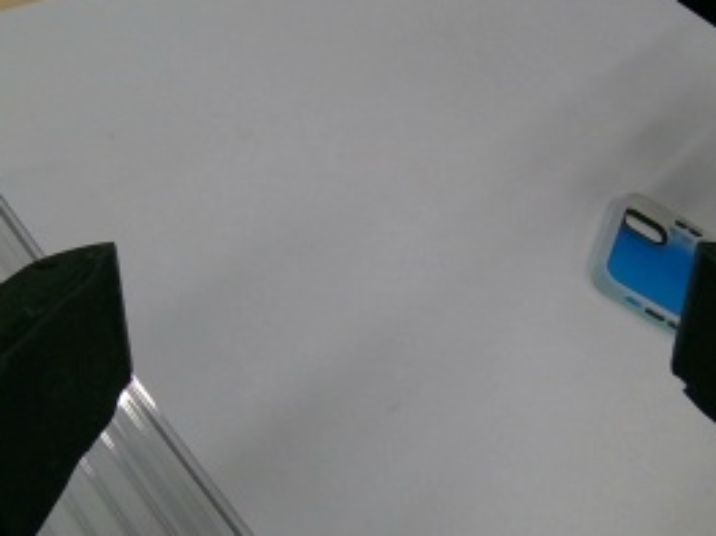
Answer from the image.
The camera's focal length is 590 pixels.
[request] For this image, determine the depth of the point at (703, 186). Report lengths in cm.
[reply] Approx. 37.6 centimetres
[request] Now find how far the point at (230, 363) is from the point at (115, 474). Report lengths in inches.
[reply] Approx. 2.3 inches
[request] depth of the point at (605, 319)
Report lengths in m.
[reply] Approx. 0.297 metres
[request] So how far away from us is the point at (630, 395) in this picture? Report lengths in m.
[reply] Approx. 0.275 metres
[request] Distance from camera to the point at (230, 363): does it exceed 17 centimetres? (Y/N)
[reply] Y
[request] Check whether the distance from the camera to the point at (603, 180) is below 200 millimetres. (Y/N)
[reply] N
